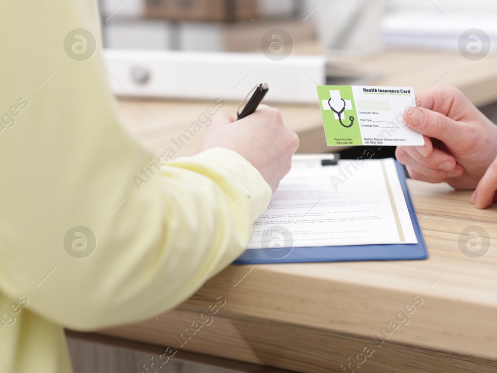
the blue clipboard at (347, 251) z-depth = 1.16 metres
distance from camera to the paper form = 1.29 metres
